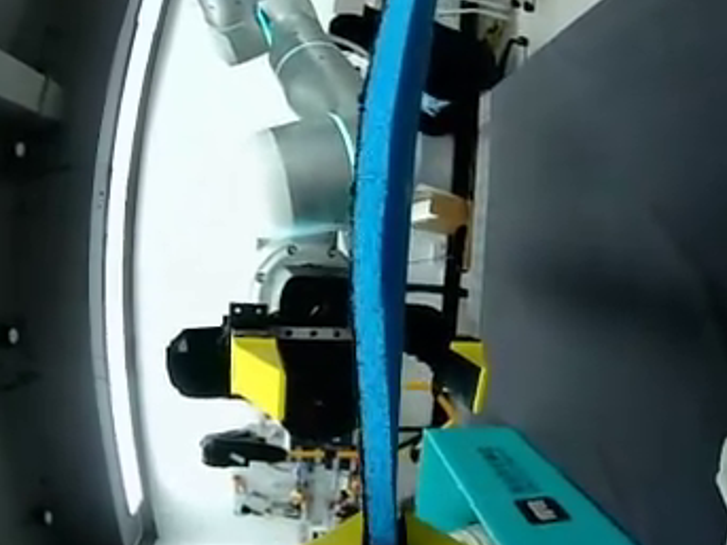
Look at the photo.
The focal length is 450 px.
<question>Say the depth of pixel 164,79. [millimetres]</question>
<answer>3024 mm.</answer>
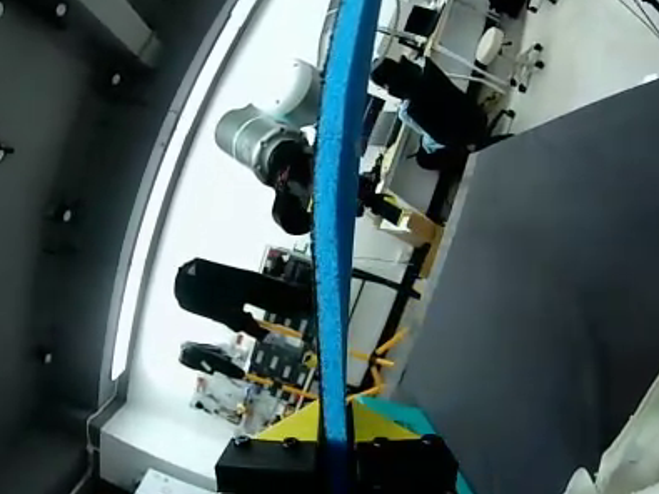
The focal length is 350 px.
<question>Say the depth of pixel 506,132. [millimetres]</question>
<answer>2399 mm.</answer>
